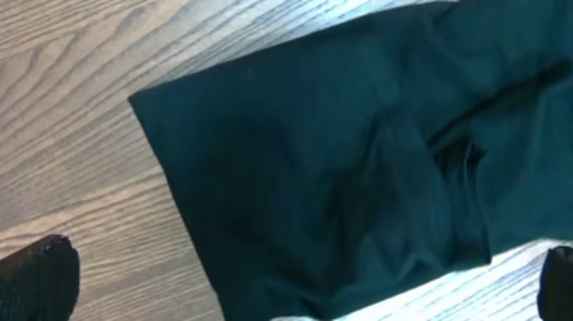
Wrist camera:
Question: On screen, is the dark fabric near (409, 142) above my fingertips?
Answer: Yes.

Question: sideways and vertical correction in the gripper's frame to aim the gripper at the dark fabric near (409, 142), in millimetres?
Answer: Right by 73 millimeters / down by 126 millimeters.

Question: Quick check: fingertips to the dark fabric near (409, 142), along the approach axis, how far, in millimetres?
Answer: Roughly 246 millimeters.

